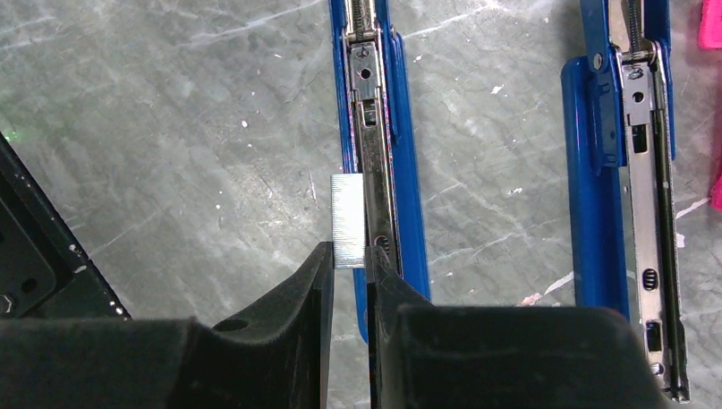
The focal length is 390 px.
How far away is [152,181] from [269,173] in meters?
0.064

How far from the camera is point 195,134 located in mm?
197

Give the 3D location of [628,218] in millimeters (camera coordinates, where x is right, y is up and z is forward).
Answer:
(105, -6, 150)

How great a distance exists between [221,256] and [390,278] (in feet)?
0.420

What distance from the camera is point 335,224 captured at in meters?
0.149

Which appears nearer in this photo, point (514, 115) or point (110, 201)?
point (514, 115)

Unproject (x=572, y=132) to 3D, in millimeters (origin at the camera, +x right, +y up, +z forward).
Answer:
(92, 32, 167)

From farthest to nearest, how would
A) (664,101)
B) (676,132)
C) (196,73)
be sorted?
(196,73)
(676,132)
(664,101)

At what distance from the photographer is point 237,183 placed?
0.197 meters

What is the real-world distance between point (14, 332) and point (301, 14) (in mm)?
179

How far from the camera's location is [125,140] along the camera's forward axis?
0.203 m

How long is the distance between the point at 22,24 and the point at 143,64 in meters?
0.070

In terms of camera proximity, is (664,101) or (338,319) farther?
(338,319)

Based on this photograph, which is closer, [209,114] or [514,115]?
[514,115]

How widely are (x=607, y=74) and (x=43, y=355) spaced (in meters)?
0.175

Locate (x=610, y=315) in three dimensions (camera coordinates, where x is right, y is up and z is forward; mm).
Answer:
(22, -10, 34)

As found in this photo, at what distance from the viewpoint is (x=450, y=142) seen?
0.180 metres

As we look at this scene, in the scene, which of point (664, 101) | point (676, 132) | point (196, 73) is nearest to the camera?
point (664, 101)

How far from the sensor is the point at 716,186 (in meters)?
0.162

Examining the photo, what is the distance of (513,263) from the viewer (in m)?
0.183

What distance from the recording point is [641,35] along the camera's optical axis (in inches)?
5.60

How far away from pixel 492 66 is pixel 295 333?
15.2 centimetres

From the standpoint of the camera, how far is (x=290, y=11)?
0.600 ft
